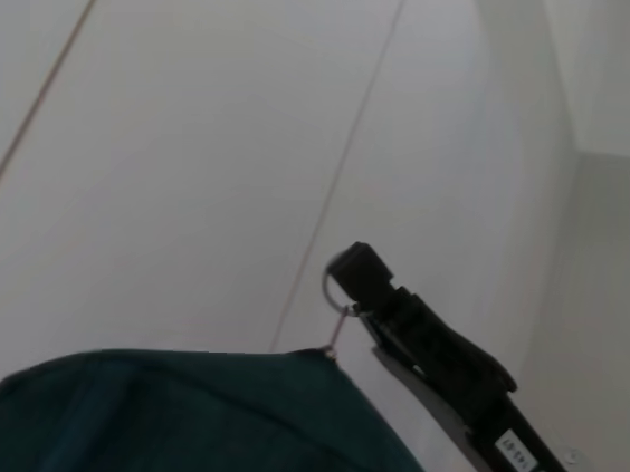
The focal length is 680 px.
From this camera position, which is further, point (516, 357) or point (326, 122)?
point (516, 357)

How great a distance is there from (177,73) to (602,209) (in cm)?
155.6

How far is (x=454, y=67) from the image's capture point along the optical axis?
1.058 m

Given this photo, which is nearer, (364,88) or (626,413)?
(364,88)

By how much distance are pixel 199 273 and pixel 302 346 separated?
0.713ft

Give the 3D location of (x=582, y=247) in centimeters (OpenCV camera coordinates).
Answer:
(70.3, 2.9, 181.1)

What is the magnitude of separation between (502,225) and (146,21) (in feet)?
3.365

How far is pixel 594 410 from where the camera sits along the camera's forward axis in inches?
63.62

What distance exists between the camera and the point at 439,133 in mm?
1048

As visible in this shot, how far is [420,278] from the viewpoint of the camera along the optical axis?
1.068 m

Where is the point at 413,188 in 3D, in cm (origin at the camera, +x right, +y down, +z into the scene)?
(14.4, -7.0, 99.5)

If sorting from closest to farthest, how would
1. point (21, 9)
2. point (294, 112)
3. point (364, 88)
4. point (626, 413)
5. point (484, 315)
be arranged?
point (21, 9)
point (294, 112)
point (364, 88)
point (484, 315)
point (626, 413)

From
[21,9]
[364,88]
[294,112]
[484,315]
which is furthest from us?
[484,315]

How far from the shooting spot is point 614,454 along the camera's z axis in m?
1.558

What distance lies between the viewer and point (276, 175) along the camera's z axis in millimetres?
698

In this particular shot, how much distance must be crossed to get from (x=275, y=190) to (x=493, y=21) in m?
0.663

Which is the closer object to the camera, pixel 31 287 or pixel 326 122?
pixel 31 287

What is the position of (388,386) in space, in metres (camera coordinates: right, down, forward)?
(0.109, 0.226, 1.025)

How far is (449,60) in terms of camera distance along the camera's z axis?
1037 mm

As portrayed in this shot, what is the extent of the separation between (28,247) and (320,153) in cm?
37.2

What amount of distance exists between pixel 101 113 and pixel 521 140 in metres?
1.093

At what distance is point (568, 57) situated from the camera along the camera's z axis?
64.40 inches

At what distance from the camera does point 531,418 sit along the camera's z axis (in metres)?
1.657
